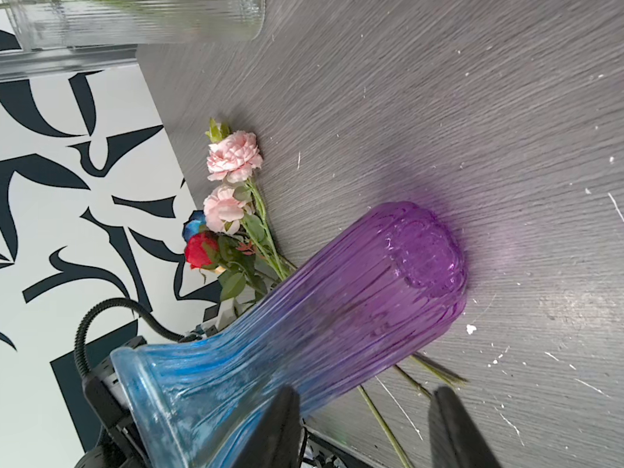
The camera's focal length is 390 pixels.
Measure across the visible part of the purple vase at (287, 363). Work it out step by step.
True size ≈ 20.8 cm
Edges: (144, 442), (464, 266)
Size in pixels = √((464 - 144)² + (442 - 266)²) = 365 px
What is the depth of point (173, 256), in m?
0.790
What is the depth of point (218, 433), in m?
0.193
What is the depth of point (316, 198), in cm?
43.5
